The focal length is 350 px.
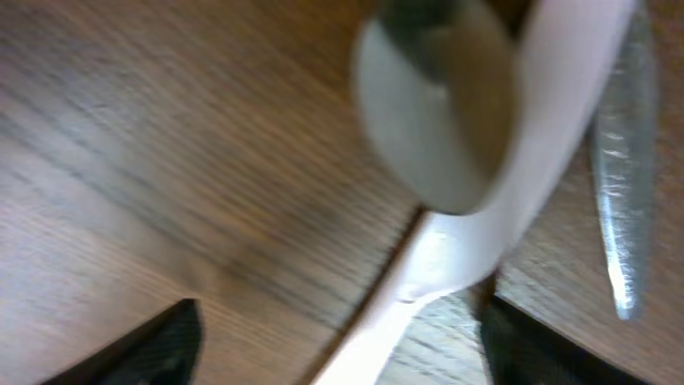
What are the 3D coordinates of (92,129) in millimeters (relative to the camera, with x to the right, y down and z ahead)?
(-58, -15, 80)

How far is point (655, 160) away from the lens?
73 millimetres

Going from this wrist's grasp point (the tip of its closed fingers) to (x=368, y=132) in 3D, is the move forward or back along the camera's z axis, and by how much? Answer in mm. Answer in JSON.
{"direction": "back", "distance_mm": 20}

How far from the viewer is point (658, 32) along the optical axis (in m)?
0.062

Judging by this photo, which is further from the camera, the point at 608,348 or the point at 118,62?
the point at 608,348

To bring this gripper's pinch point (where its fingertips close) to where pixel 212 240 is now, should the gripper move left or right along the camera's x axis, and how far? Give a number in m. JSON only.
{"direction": "left", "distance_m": 0.034}

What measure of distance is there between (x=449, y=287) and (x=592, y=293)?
0.038m

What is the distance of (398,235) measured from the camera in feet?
0.286

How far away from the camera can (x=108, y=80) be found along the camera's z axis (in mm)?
74

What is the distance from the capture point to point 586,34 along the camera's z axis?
60 mm

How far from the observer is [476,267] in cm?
8.9

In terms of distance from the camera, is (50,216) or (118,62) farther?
(50,216)

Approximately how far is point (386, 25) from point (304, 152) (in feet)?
0.102

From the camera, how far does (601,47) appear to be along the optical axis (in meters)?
0.061

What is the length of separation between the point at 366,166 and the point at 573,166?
0.148ft

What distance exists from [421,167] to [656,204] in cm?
5.5

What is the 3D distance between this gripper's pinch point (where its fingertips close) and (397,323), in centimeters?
1.9

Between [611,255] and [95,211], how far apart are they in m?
0.133

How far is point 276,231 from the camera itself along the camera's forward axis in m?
0.090

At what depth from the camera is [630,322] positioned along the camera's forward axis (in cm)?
9.6

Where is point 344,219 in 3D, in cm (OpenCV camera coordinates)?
(0.0, 0.6, 8.6)

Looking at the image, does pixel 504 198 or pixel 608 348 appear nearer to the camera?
pixel 504 198

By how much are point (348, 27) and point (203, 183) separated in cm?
4.9

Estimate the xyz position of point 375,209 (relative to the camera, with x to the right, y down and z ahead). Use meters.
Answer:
(0.008, 0.004, 0.084)

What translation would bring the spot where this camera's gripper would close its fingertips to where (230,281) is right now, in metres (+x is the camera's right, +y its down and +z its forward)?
(-0.031, -0.008, 0.004)
